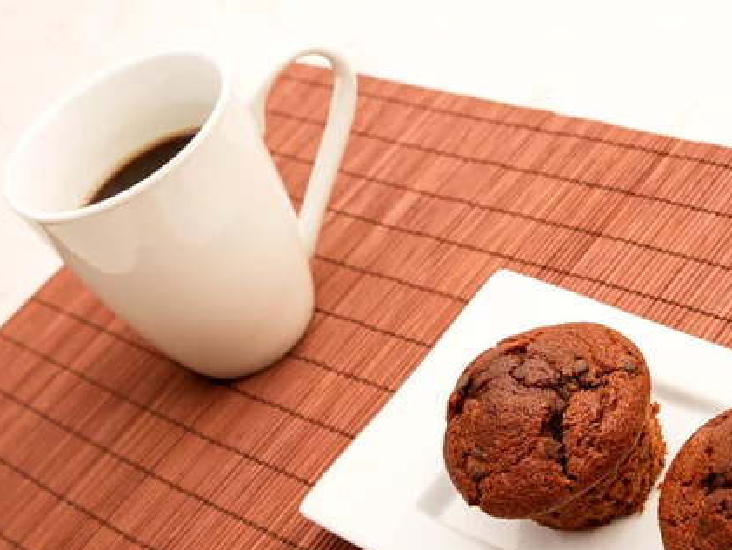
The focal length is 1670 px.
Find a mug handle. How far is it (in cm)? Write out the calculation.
Position in the image: (327, 141)
Opposite edges: (312, 256), (317, 47)
Span in the image = sqrt((317 - 312)^2 + (256 - 47)^2) = 209 px
Physical span: about 7.7 cm
Distance from the camera = focal length * physical span / span in the image = 1670 * 7.7 / 209 = 61.5 cm
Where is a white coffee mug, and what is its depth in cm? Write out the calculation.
Position in the image: (186, 209)
Opposite edges: (65, 98), (305, 328)
Span in the image = sqrt((305 - 65)^2 + (328 - 98)^2) = 332 px
Physical span: about 11.6 cm
Distance from the camera = focal length * physical span / span in the image = 1670 * 11.6 / 332 = 58.3 cm
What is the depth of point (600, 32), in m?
0.71
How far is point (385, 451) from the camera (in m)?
0.56
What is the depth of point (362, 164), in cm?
68.3
